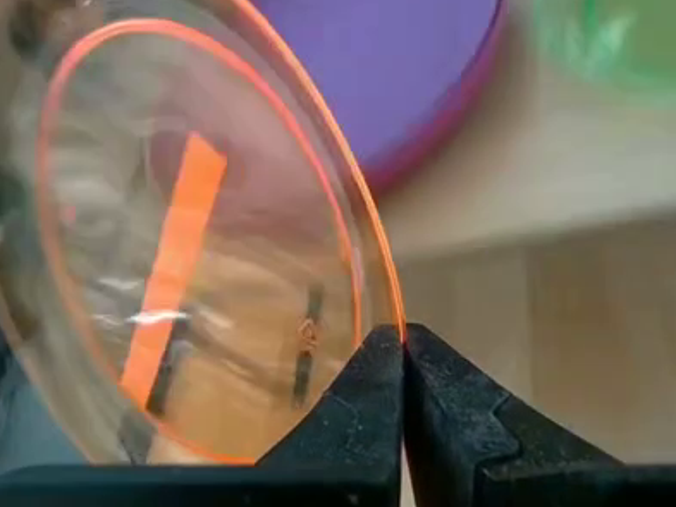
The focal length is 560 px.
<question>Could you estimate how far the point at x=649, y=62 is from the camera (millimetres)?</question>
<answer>About 208 millimetres from the camera.</answer>
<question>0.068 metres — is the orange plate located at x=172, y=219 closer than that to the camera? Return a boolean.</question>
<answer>false</answer>
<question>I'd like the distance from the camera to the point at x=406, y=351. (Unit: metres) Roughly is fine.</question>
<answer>Around 0.09 metres.</answer>
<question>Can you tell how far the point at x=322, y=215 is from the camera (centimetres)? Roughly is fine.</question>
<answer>About 13 centimetres from the camera.</answer>
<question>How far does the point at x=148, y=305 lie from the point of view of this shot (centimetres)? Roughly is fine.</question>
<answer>Roughly 15 centimetres from the viewpoint.</answer>
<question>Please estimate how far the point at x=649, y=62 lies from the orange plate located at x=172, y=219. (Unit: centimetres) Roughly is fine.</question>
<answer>About 18 centimetres.</answer>
